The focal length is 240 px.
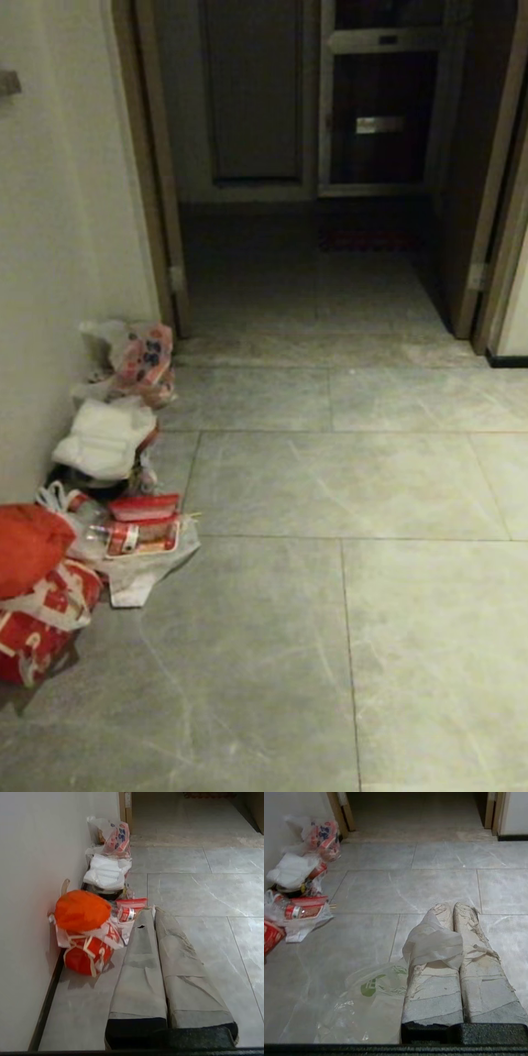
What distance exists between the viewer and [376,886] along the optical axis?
55.58 inches

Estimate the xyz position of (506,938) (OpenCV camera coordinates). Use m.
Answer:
(0.488, 0.063, 0.987)

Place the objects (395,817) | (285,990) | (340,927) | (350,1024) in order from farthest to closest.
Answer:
(395,817) → (340,927) → (285,990) → (350,1024)

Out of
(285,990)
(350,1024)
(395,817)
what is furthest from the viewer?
(395,817)

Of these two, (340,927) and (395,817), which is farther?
(395,817)

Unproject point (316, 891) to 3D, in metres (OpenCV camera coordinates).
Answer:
(-0.434, -0.180, 1.398)

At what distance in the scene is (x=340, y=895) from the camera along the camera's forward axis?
139.5cm

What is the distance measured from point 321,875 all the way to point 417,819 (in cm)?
100.7

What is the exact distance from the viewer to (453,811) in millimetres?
2102

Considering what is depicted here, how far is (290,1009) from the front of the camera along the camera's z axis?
932mm

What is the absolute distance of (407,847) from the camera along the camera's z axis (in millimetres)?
1705

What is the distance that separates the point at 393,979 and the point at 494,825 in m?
1.393

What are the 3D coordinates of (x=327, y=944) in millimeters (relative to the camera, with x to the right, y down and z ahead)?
(-310, 94, 1141)

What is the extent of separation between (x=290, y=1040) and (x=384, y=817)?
75.72 inches

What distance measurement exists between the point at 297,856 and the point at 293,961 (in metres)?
0.687

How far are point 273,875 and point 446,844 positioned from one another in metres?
1.095

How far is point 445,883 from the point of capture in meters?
1.334

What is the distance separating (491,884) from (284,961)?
109.5cm

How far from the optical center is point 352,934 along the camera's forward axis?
1161 mm

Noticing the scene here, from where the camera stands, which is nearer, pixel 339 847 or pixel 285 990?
pixel 285 990

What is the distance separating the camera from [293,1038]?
84.2 centimetres

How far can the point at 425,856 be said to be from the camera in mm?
1587

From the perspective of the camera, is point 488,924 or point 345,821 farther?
point 345,821
